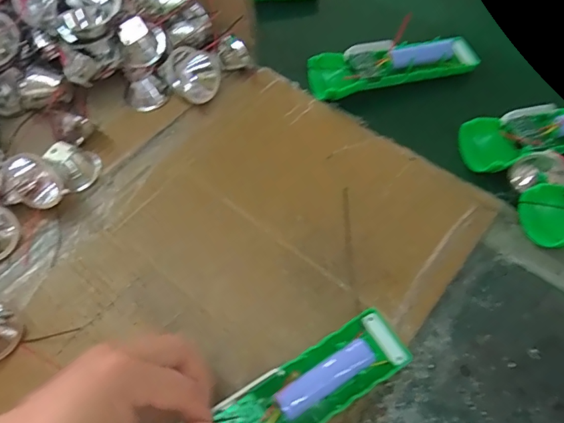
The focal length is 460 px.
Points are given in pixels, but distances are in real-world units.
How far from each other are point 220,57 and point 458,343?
1.012 feet

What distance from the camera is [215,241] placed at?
1.171 ft

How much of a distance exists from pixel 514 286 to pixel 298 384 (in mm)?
173

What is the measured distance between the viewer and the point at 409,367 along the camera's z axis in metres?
0.309

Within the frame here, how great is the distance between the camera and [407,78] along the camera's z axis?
1.381 feet

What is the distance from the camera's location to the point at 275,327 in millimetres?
325

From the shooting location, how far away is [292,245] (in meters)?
0.351

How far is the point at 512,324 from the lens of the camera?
12.50 inches

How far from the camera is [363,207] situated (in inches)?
14.20

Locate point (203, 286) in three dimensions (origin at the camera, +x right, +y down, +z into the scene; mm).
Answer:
(-58, 56, 340)

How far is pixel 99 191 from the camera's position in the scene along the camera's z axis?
380 millimetres

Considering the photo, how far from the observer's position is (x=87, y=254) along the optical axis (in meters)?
0.355

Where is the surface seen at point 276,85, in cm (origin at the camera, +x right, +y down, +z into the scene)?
(-0.5, -11.8, 42.9)

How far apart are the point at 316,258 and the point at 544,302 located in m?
0.163

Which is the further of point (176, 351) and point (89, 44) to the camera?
point (89, 44)

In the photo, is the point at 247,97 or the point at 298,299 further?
the point at 247,97

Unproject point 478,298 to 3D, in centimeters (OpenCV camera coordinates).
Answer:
(14.0, 6.2, 32.8)

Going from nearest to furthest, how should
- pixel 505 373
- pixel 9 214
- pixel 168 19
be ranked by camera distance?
1. pixel 505 373
2. pixel 9 214
3. pixel 168 19

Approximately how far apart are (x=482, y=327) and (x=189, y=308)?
0.679 feet

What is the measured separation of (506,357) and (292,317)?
0.147 m

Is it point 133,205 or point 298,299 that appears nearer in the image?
point 298,299

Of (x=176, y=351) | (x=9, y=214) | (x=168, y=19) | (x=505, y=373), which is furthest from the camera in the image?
(x=168, y=19)

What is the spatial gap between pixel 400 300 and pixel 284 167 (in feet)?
0.464
